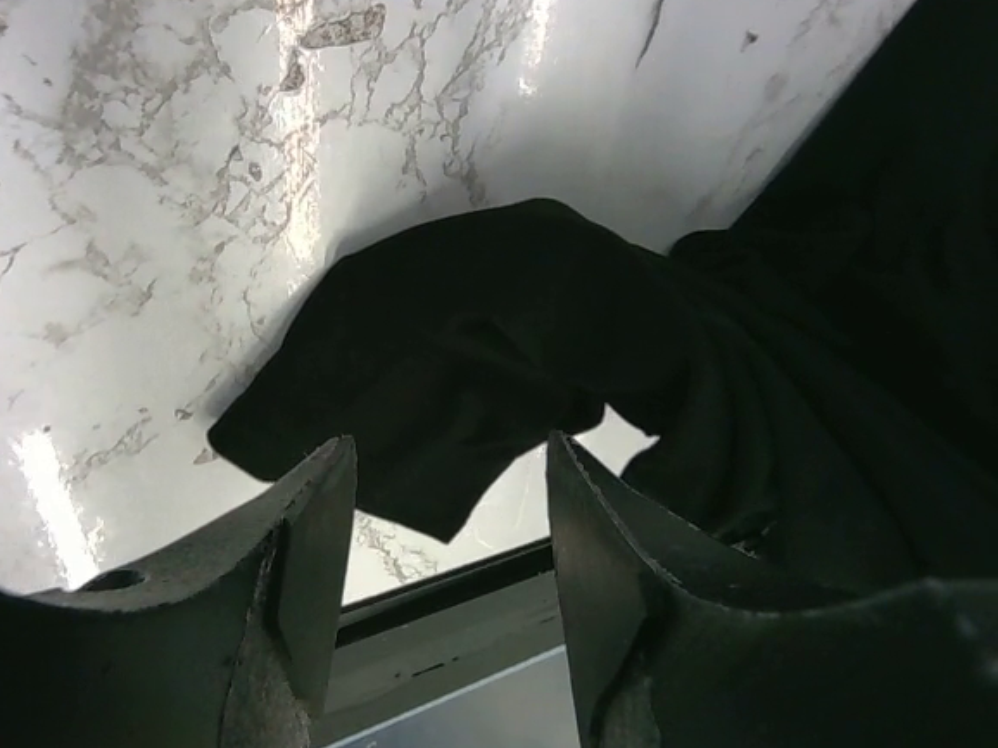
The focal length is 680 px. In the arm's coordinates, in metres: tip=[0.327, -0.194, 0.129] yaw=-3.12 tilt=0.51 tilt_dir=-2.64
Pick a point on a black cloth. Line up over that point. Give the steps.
Black cloth: at (803, 356)
Where the gripper would land: (301, 237)
Error right in the image ≈ 0.173 m
Error up in the image ≈ -0.057 m
Image right, in the arm's axes = (cos(yaw), sin(yaw)) = (cos(-3.12), sin(-3.12)) = (-1.000, -0.022)
Image up, in the arm's axes = (-sin(yaw), cos(yaw)) = (0.022, -1.000)
Move = error right × image right + error up × image up = 0.173 × (-1.000, -0.022) + (-0.057) × (0.022, -1.000) = (-0.174, 0.053) m
Goal = tip + move = (0.327, -0.194) + (-0.174, 0.053) = (0.153, -0.141) m
Distance to move = √((-0.174)² + 0.053²) = 0.182 m
Lined up to begin with (within 0.02 m)? 0.182 ≥ 0.02, so no
